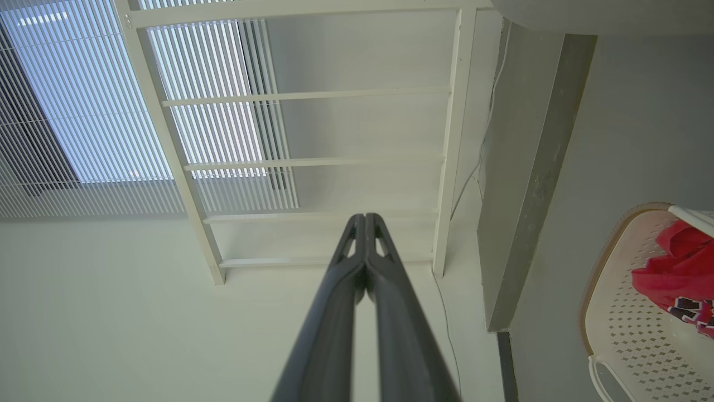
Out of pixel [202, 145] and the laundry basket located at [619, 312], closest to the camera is the laundry basket located at [619, 312].
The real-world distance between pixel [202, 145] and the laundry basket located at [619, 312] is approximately 1.137 metres.
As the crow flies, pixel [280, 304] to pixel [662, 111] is 1.149 metres.
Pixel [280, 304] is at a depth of 1.042 metres.
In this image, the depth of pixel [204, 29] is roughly 0.761 metres.
